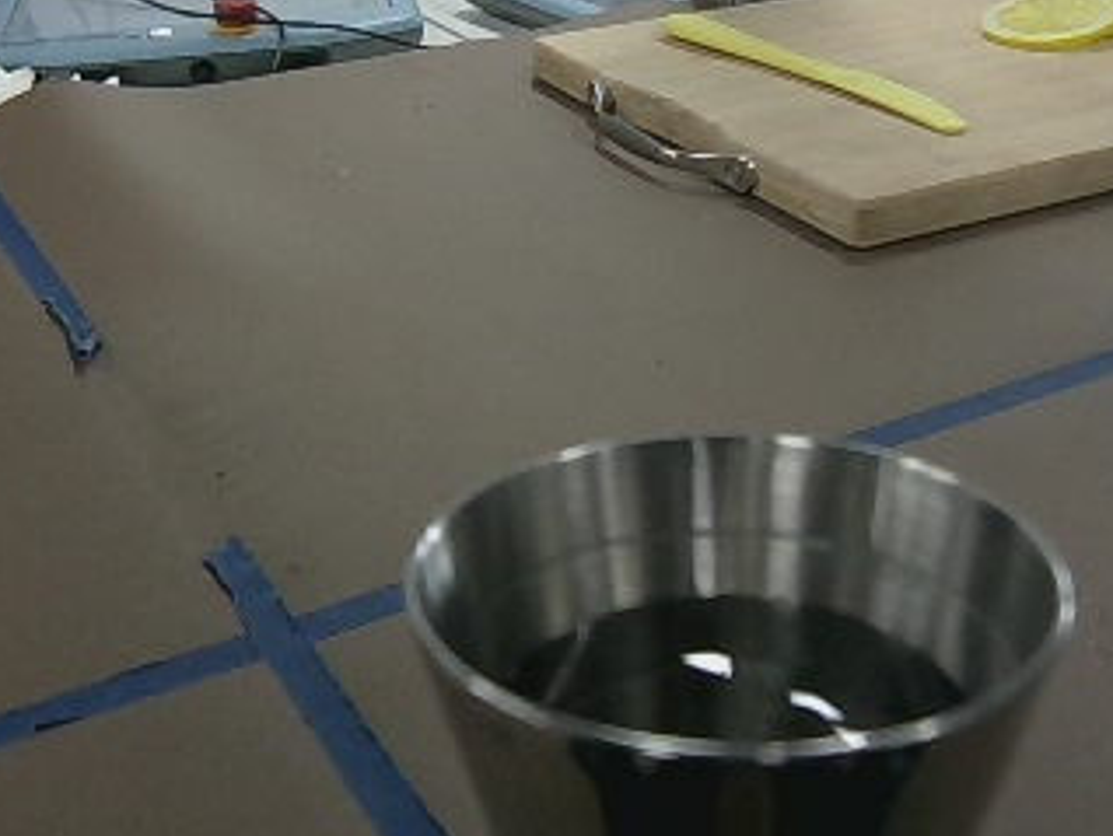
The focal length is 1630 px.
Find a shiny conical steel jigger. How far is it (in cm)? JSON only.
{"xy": [740, 666], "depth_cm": 22.8}
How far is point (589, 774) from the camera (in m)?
0.175
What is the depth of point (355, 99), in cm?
69.3
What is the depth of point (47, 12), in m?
1.152
